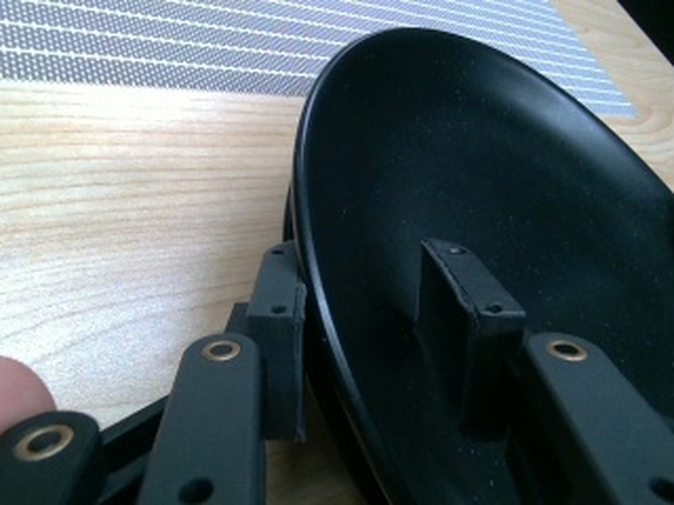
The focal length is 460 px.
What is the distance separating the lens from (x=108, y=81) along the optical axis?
15.8 cm

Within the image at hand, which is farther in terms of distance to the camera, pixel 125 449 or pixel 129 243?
pixel 129 243

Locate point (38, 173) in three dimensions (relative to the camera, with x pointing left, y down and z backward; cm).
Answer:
(8.7, -2.3, -13.0)

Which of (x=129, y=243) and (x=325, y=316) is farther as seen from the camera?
(x=129, y=243)

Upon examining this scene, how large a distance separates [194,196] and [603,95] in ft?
1.184

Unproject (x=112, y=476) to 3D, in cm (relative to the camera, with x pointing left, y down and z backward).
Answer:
(2.9, 2.9, -5.8)

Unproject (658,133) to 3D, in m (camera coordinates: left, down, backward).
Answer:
(-0.270, -0.100, -0.390)

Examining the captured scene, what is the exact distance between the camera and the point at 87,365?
11.3 centimetres

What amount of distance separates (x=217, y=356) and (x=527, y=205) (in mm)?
168

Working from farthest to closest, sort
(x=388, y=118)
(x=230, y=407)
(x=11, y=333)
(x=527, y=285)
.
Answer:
(x=527, y=285), (x=388, y=118), (x=11, y=333), (x=230, y=407)

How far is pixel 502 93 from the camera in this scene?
0.640 ft

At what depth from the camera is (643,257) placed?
20.1 cm

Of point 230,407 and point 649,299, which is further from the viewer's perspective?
point 649,299

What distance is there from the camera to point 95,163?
14.0cm

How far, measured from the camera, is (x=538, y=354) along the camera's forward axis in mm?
68

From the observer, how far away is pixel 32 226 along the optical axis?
0.123 m

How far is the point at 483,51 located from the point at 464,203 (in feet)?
0.205

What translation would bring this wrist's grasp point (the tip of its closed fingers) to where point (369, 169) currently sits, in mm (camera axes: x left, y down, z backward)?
(-4, -34, -33)

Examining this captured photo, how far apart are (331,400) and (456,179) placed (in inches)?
4.78

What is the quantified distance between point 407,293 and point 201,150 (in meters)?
0.088

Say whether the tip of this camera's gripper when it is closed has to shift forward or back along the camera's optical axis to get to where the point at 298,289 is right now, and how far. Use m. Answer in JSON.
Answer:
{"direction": "back", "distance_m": 0.031}

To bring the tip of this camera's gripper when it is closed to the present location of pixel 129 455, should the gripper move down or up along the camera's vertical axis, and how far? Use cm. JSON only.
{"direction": "down", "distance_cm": 2.0}

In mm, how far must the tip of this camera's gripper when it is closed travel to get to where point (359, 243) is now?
14

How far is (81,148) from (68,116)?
0.013 metres

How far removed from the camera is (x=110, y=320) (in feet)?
0.395

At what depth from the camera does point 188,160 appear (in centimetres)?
15.7

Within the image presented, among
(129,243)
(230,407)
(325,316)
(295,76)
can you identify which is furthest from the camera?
(295,76)
